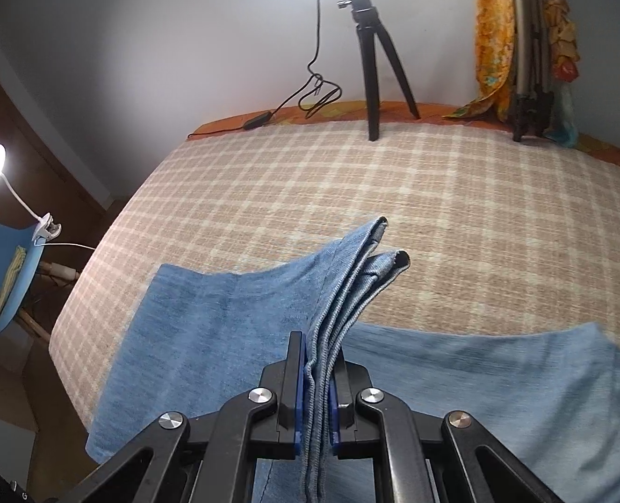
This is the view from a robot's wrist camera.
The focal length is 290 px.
At what distance from the camera does the spot at pixel (486, 364) appear? No need to be exact. 17 cm
the depth at the pants seen at (223, 314)? No need to be exact. 23 cm
Where along the depth axis is the bed seen at (447, 201), counting from the camera? No need to be exact. 26 cm
